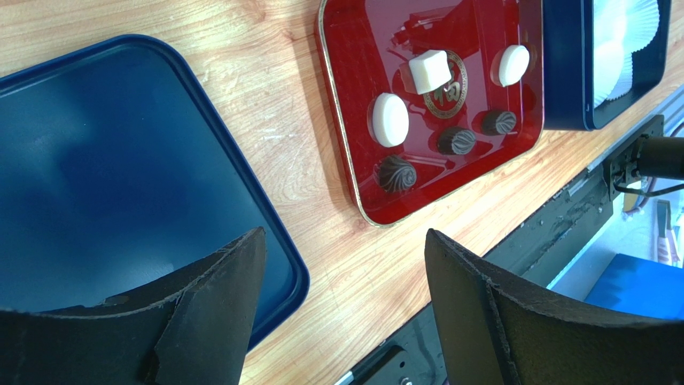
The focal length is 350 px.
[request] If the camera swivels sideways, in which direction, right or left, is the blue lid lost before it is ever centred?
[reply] Right.
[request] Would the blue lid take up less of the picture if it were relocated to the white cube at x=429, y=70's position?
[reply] Yes.
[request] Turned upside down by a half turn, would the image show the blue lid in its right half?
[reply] Yes.
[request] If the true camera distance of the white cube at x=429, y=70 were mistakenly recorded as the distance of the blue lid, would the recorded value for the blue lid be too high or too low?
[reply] Too high.
